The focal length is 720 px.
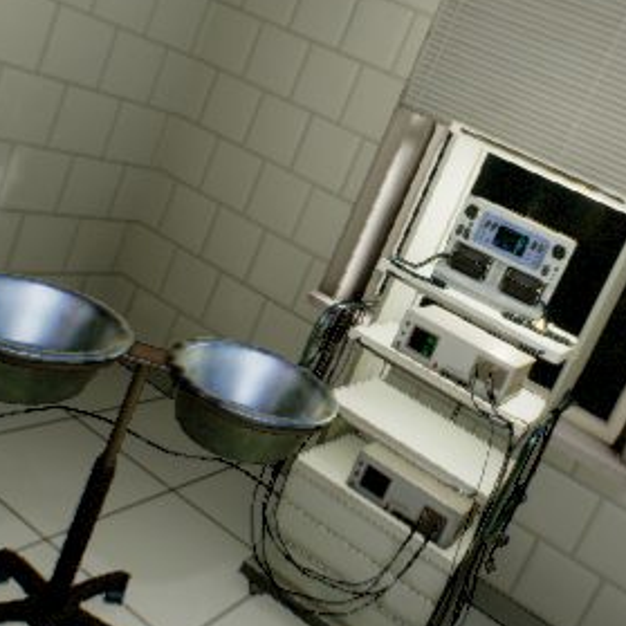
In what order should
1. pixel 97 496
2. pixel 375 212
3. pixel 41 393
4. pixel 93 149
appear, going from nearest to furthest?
pixel 41 393 → pixel 97 496 → pixel 375 212 → pixel 93 149

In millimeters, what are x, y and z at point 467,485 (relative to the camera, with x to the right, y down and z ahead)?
(420, 454, 1869)

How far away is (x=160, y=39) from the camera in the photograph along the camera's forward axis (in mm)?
2921

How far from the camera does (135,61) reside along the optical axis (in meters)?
2.89

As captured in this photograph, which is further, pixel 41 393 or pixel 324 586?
pixel 324 586

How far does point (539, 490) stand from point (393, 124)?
4.68 ft

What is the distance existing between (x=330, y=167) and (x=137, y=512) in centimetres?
140

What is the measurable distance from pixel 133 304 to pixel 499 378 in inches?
78.3

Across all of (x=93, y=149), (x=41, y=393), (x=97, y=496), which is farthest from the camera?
(x=93, y=149)

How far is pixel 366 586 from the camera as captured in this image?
2042mm

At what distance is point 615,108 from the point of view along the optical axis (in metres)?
2.19

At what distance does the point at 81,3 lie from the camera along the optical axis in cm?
260

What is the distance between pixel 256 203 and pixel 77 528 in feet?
5.27

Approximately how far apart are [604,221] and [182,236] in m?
1.76

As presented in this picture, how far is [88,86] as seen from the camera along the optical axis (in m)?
2.79

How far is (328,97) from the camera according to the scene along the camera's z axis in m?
2.80

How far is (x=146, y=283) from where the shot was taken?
3.32 meters

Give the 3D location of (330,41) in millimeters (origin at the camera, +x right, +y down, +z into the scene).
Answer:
(89, -1059, 2782)

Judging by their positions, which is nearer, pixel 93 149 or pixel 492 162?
pixel 492 162

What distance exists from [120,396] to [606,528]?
196 cm

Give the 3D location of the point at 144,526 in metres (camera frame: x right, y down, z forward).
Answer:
(-0.50, 0.66, 2.39)

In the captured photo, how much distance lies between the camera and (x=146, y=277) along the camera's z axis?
131 inches

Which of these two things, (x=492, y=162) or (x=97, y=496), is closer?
(x=97, y=496)
